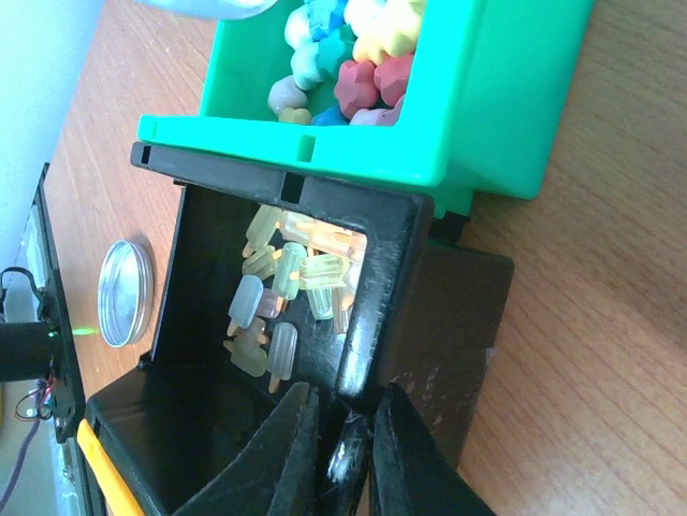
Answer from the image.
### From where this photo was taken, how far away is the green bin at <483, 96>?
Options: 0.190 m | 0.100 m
0.100 m

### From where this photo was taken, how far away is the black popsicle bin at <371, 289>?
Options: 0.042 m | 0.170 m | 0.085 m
0.085 m

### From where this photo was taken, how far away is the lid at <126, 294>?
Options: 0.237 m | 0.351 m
0.351 m

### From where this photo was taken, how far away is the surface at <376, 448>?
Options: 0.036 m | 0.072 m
0.072 m

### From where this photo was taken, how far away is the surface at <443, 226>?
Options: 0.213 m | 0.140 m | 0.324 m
0.140 m

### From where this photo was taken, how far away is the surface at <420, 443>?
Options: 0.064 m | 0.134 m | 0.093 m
0.064 m

